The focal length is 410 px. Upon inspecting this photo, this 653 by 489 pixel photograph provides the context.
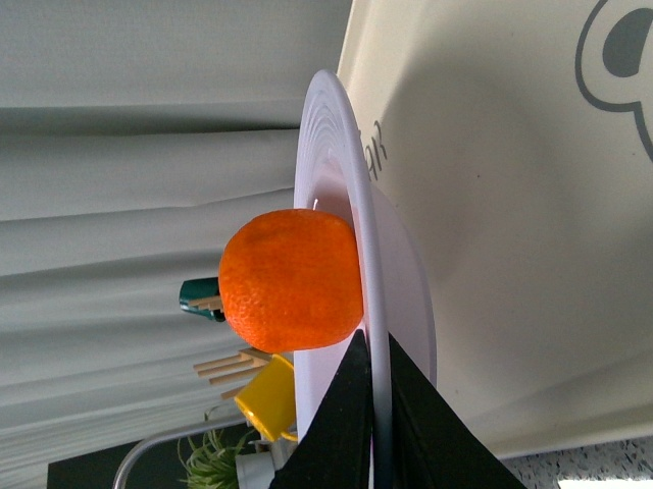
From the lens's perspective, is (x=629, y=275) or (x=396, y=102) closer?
(x=629, y=275)

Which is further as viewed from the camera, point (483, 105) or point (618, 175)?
point (483, 105)

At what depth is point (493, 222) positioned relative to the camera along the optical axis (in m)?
0.16

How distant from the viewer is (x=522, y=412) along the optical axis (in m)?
0.16

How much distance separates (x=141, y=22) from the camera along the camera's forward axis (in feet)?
0.86

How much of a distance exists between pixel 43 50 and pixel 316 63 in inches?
7.31

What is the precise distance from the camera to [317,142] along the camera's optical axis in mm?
188

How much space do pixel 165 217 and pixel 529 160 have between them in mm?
379

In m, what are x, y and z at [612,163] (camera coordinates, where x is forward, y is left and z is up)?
(0.114, -0.081, 0.024)

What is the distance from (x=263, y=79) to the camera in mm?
318

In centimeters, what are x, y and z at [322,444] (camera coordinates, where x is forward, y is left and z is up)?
(6.4, 0.1, -3.1)

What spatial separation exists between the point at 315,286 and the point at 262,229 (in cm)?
2.9

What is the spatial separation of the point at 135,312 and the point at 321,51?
1.880ft

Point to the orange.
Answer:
(293,280)

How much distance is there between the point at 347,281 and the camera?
0.462 ft

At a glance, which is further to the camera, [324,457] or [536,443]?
[536,443]

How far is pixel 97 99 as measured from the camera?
29.2 cm

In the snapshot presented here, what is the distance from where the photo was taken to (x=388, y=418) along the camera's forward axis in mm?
77
